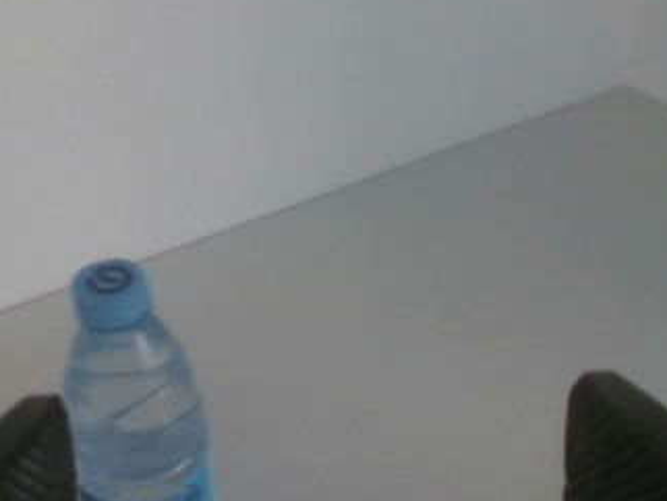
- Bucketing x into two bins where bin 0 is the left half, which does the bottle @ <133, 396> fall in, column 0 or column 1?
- column 0
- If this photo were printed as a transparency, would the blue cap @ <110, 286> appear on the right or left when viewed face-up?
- left
